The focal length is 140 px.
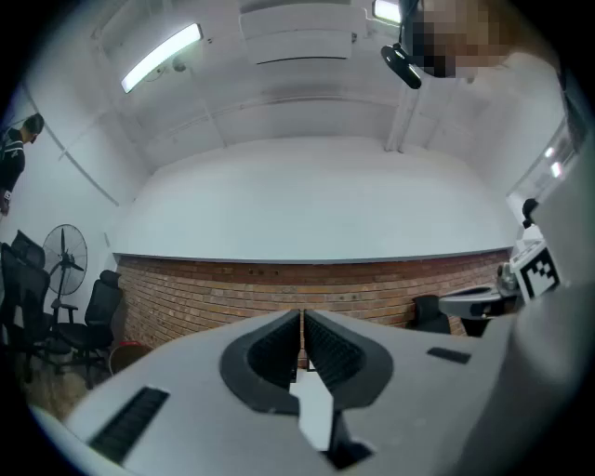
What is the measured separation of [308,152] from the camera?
4.533 ft

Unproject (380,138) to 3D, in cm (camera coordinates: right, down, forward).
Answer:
(108.7, -131.4, 147.1)

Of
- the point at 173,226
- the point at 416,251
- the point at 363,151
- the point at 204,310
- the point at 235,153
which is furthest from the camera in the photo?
the point at 235,153

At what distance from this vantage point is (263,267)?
100.0cm

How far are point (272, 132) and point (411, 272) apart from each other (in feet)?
6.983

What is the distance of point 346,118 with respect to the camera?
1332mm

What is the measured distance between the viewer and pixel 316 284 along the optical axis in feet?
2.977

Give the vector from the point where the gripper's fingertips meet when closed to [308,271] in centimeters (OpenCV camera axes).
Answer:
(5.9, 18.3, 84.2)

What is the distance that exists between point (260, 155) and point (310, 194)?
2.876ft

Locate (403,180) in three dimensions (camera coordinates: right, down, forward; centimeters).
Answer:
(99.5, -54.6, 110.0)

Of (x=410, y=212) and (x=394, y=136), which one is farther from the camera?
(x=394, y=136)

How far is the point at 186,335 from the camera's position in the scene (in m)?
0.779

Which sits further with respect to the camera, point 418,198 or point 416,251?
point 418,198

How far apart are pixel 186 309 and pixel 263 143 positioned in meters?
1.987

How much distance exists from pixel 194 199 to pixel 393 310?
1979 mm

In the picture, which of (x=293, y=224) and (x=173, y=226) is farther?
(x=173, y=226)

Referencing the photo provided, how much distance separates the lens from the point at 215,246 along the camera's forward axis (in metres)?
0.953

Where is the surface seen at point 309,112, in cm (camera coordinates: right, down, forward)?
(12.4, -147.8, 132.6)

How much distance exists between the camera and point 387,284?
84.5cm

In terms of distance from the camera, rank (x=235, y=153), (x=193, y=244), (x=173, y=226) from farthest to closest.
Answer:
(x=235, y=153), (x=173, y=226), (x=193, y=244)

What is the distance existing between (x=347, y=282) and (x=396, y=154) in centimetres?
157.0

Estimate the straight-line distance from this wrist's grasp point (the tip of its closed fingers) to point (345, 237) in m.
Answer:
0.840

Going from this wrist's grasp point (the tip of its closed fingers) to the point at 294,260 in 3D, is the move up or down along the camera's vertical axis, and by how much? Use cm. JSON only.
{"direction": "down", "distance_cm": 9.1}

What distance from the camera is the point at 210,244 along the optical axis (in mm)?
968

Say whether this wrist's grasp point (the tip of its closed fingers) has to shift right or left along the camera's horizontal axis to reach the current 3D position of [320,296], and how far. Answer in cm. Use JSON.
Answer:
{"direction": "right", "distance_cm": 13.4}

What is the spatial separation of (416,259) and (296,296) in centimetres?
88.5

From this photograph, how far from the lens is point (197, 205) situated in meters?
1.182
